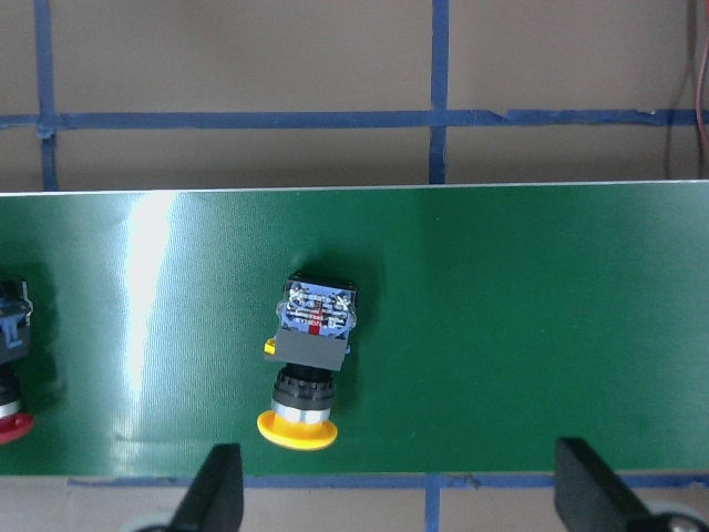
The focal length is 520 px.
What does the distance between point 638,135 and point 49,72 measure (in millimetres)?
363

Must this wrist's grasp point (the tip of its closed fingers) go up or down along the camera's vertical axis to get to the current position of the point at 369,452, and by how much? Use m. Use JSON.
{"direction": "down", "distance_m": 0.040}

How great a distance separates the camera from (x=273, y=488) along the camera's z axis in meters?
0.351

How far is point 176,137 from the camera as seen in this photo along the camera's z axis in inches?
12.58

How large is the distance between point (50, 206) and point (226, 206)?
0.088 m

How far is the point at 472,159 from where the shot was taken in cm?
31.8

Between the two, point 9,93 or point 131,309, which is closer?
point 131,309

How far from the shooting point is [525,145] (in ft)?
1.038

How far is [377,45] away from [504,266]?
0.156 m

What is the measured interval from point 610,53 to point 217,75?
23.8cm

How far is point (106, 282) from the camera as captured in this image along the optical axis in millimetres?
261

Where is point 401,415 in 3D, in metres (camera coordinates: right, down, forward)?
(0.023, 0.077, 0.267)

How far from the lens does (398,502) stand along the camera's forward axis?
35.1 centimetres

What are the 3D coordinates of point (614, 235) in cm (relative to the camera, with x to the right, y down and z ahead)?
(12.6, -1.5, 25.3)

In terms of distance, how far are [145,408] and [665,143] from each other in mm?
338

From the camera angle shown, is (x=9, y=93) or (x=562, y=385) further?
(x=9, y=93)

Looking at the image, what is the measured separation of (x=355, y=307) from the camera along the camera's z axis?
0.250 meters

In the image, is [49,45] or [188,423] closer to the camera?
[188,423]

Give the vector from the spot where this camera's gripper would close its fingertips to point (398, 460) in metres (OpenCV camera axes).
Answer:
(0.010, 0.044, 0.109)

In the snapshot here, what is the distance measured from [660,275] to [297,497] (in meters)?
0.263

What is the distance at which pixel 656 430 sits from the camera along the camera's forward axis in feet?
0.868

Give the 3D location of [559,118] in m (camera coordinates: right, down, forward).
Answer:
(0.124, -0.090, 0.314)

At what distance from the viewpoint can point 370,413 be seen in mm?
268

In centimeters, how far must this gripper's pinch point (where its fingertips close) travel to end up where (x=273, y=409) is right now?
10.5

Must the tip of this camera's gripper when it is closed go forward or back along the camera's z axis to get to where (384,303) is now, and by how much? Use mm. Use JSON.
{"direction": "forward", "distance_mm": 101}
